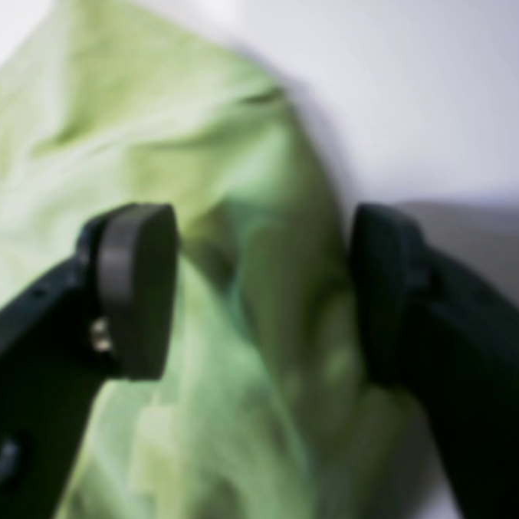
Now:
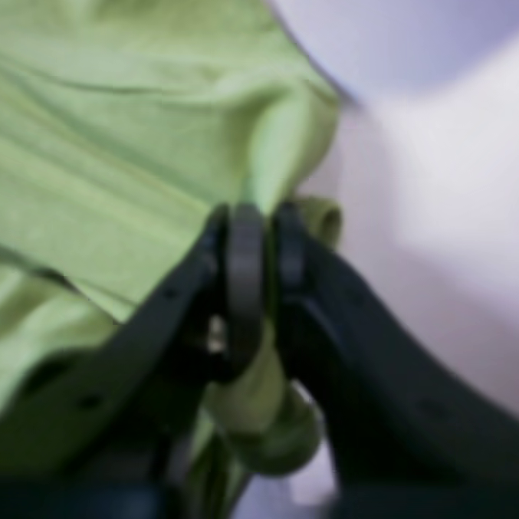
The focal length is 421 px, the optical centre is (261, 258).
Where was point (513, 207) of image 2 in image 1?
out of view
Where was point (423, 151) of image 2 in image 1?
out of view
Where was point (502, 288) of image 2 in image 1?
out of view
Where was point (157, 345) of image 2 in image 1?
on the gripper
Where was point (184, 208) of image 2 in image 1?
out of view
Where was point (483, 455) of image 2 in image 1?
on the gripper
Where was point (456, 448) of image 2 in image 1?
on the gripper
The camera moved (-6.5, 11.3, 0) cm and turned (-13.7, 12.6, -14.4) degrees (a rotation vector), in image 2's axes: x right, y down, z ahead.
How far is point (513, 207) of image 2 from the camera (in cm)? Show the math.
In image 1: out of view, so can't triangulate
Depth ≈ 12.7 cm
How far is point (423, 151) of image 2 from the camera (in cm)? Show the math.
In image 1: out of view, so can't triangulate
Depth ≈ 12.9 cm
